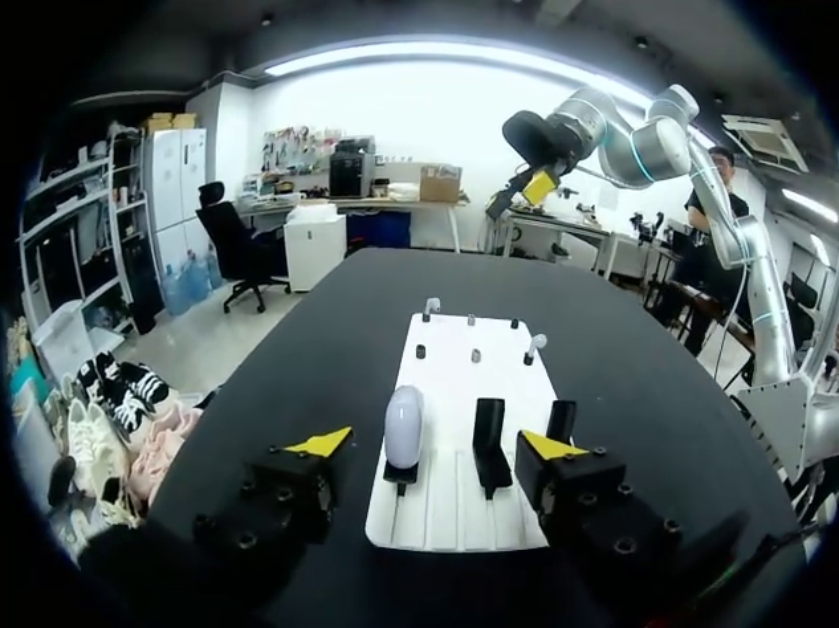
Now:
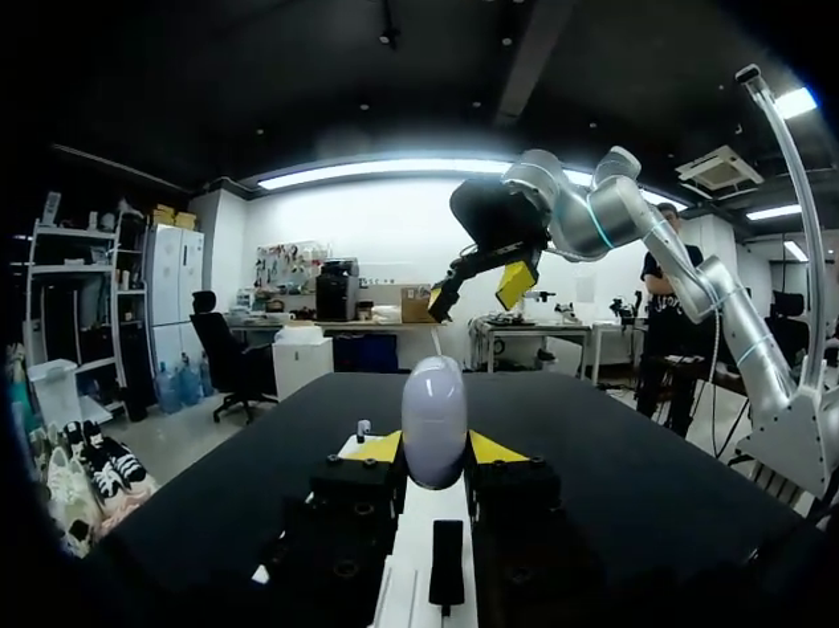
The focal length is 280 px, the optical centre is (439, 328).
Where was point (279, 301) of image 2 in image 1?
[288, 182]
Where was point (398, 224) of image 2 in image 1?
[419, 104]
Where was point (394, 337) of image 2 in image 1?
[409, 214]
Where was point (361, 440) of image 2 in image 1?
[426, 319]
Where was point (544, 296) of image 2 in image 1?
[566, 192]
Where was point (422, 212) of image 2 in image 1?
[446, 93]
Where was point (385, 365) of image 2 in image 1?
[398, 241]
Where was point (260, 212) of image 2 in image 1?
[267, 98]
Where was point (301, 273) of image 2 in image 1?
[313, 153]
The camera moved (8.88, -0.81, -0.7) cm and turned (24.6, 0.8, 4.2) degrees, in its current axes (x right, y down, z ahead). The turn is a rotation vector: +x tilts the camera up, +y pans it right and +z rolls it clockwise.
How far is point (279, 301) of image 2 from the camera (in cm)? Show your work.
In image 1: (288, 182)
Lens distortion: too large to triangulate
Depth ≈ 310.3 cm
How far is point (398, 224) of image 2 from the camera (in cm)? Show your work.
In image 1: (419, 104)
Lens distortion: too large to triangulate
Depth ≈ 311.6 cm
